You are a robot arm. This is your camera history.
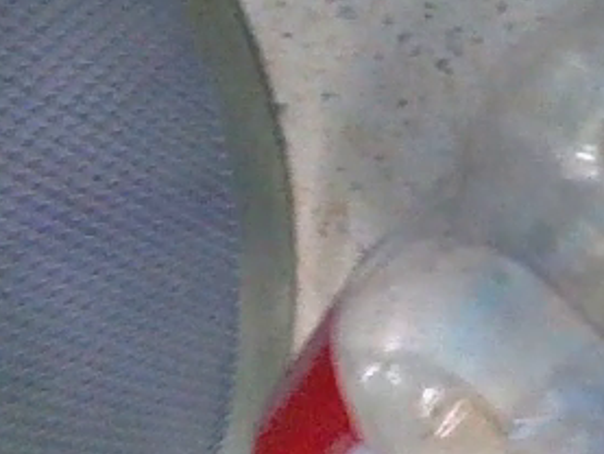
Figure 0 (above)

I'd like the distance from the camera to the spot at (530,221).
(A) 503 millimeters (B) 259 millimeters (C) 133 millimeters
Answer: (C)
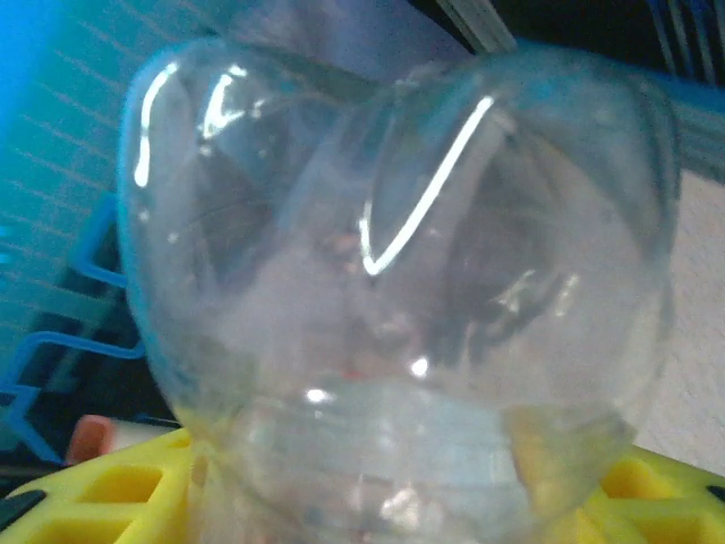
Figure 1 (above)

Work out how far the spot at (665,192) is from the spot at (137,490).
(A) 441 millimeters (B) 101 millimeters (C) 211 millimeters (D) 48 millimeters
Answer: (A)
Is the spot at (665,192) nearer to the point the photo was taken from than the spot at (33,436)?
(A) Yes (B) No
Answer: (A)
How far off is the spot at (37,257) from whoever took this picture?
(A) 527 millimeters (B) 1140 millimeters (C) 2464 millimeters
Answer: (A)
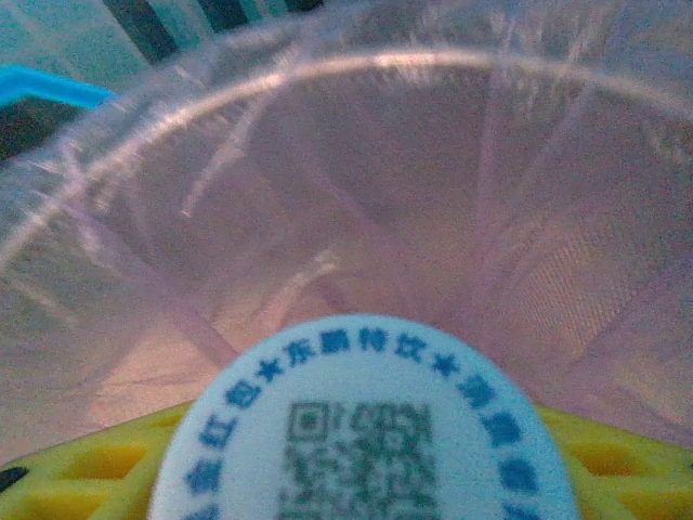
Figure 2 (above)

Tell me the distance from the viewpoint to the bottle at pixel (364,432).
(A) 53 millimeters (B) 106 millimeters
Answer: (A)
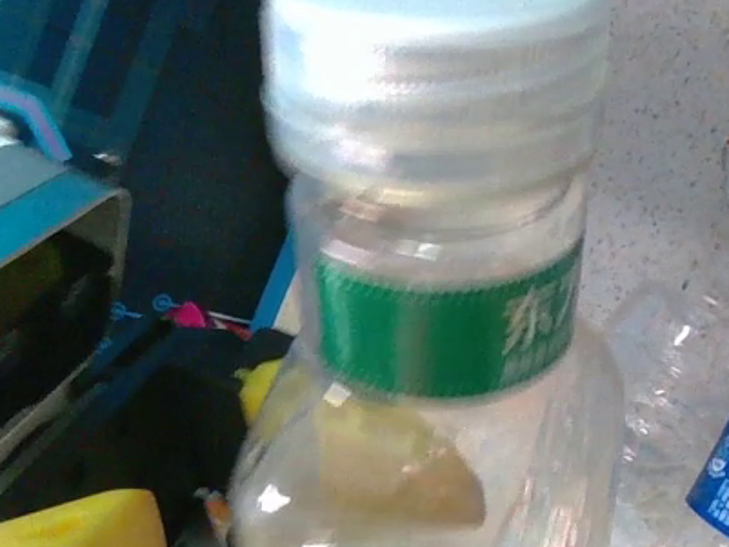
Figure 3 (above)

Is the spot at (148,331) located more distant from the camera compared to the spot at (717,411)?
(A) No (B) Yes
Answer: (A)
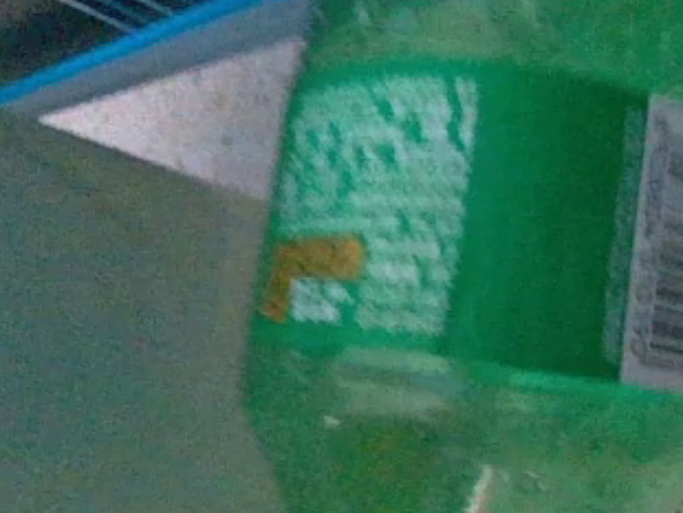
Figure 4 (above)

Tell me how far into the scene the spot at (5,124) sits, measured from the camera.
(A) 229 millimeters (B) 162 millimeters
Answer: (B)
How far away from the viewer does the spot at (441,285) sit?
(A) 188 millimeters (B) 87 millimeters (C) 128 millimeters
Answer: (B)
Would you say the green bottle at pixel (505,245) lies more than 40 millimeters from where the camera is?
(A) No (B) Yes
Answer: (B)
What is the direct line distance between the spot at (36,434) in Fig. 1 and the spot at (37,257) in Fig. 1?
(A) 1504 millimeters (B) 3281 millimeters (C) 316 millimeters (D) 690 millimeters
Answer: (C)
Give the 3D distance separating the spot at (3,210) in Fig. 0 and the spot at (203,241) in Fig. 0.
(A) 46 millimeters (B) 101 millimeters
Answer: (A)
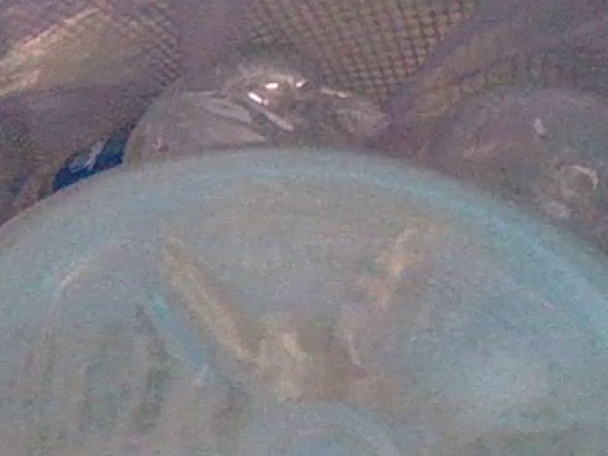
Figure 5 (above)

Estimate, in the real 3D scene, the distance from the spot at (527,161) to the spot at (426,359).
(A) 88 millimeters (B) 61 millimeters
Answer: (A)
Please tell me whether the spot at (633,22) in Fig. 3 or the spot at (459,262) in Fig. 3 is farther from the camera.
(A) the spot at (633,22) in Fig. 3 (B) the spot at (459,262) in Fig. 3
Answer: (A)
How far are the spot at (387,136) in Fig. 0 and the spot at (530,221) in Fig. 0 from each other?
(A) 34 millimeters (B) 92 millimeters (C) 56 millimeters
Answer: (C)
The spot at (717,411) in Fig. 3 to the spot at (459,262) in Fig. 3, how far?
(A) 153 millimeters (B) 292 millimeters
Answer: (B)
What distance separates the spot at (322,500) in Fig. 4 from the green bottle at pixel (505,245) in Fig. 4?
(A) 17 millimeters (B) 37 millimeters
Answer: (B)
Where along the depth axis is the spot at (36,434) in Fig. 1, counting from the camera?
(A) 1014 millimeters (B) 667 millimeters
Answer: (B)
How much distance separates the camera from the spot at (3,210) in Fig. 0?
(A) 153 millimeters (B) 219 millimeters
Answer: (A)
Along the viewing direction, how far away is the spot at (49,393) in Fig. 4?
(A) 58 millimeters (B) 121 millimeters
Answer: (B)
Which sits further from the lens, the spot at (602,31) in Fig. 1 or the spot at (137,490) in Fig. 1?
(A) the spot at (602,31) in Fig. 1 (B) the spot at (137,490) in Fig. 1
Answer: (A)
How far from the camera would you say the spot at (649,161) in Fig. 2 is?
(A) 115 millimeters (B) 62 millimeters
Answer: (A)
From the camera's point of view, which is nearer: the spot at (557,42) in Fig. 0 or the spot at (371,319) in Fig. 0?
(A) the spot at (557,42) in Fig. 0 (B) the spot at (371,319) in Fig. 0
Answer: (B)
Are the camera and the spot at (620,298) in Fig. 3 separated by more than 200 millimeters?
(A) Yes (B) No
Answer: (A)
